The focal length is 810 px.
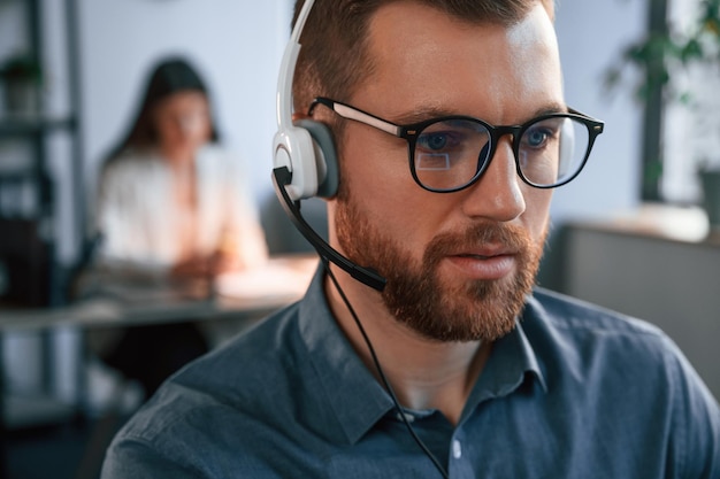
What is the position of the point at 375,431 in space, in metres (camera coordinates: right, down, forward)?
(0.02, 0.22, 0.91)

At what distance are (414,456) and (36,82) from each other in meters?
2.72

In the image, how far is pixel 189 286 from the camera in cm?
253

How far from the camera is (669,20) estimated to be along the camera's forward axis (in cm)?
228

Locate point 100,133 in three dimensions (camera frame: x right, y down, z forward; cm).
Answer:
(-110, -45, 346)

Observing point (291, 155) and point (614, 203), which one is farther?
point (614, 203)

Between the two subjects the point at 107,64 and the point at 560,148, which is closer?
the point at 560,148

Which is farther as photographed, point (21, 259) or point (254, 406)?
point (21, 259)

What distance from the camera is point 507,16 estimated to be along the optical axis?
853mm

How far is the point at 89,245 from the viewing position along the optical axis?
7.84 feet

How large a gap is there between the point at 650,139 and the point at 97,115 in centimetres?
222

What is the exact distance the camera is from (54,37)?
3.35 m

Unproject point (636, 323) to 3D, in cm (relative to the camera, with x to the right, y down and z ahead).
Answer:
(38, 12, 112)

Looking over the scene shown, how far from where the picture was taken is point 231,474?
32.9 inches

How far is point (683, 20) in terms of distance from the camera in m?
2.58

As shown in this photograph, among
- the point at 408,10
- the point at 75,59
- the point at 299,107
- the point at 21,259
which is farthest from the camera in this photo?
the point at 75,59

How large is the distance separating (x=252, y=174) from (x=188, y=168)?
102 cm

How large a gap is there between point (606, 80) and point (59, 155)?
2280 millimetres

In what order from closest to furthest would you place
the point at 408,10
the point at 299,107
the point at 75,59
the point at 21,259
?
the point at 408,10
the point at 299,107
the point at 21,259
the point at 75,59

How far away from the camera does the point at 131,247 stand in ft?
9.11

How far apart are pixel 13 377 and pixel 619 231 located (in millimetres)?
2575

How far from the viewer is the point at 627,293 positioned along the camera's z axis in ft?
7.09

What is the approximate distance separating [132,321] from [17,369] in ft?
4.62
